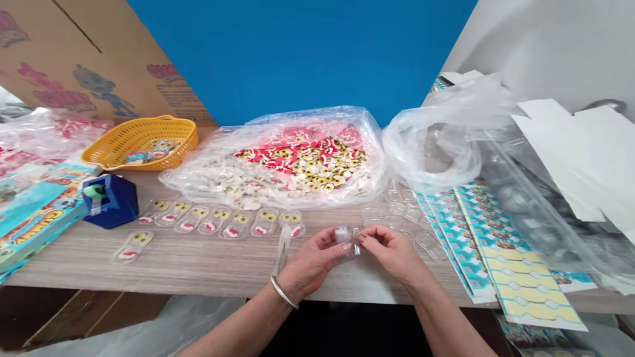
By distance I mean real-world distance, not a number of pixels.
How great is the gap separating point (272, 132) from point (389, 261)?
48.7 centimetres

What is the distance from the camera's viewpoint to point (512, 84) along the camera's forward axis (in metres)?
0.686

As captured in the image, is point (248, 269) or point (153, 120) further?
point (153, 120)

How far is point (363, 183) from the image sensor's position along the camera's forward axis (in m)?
0.458

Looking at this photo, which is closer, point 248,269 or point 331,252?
point 331,252

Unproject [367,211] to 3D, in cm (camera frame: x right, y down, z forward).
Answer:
(12.1, 10.3, 45.7)

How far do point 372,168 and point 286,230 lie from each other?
0.280m

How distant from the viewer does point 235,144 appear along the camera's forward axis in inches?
21.99

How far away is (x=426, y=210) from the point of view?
1.468 ft

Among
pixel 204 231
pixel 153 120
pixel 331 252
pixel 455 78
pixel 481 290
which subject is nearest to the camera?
pixel 331 252

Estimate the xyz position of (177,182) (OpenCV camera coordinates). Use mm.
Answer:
(-335, 11, 481)

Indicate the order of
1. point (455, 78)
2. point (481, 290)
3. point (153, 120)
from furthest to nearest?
point (455, 78) → point (153, 120) → point (481, 290)

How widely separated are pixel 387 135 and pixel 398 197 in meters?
0.208

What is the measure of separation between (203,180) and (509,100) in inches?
35.01

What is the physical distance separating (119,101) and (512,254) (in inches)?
46.77

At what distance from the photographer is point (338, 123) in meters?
0.524

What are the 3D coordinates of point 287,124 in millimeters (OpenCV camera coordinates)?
(-78, -190, 491)

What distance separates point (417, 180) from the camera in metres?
0.456

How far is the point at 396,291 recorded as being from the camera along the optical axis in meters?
0.354

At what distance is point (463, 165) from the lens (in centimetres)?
49.9

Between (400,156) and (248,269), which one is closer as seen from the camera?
(248,269)

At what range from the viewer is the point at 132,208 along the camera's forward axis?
48.6cm

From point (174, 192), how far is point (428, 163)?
0.713 meters
